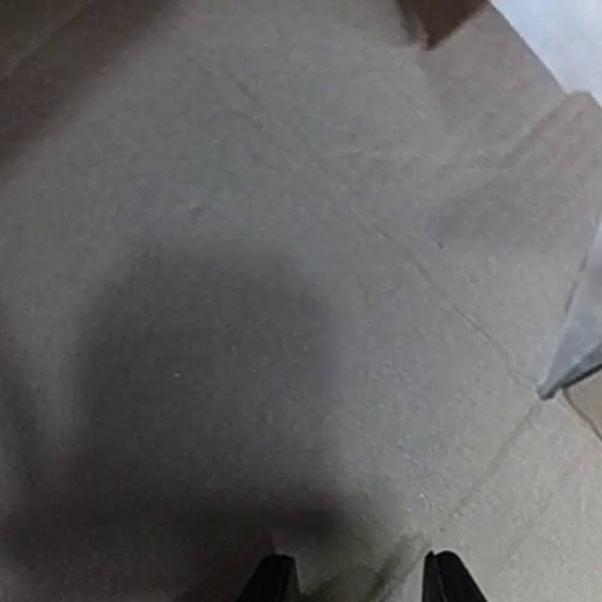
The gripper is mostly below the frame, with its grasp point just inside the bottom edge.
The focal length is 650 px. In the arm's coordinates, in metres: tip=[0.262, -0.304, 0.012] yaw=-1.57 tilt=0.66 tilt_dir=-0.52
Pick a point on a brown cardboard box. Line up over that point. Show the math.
Brown cardboard box: at (167, 283)
Spot straight below the gripper: (346, 567)
Offset right in the picture ~ -0.028 m
Offset up in the picture ~ 0.047 m
Picture right, in the arm's axes = (cos(yaw), sin(yaw)) = (cos(-1.57), sin(-1.57)) = (0.001, -1.000)
Picture up, in the arm's axes = (-sin(yaw), cos(yaw)) = (1.000, 0.001)
Move = offset right * picture right + offset up * picture up = -0.028 * (0.001, -1.000) + 0.047 * (1.000, 0.001) = (0.047, 0.028) m
Goal = tip + move = (0.262, -0.304) + (0.047, 0.028) = (0.309, -0.276) m
Length of the move = sqrt(0.047**2 + 0.028**2) = 0.055 m
Already lined up (within 0.02 m)? 0.055 >= 0.02, so no
